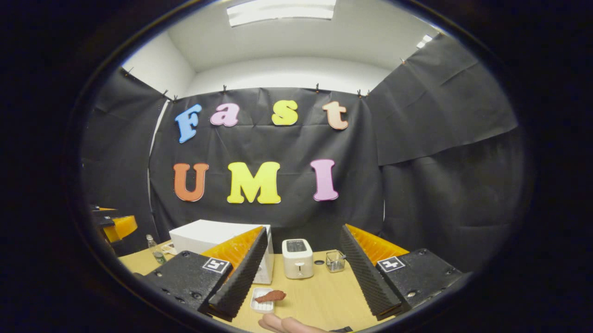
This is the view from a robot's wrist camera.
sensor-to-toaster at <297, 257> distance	19 inches.
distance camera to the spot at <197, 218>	32 inches.
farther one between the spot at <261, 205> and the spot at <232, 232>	The spot at <261, 205>.
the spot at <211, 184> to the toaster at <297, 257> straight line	30 inches.
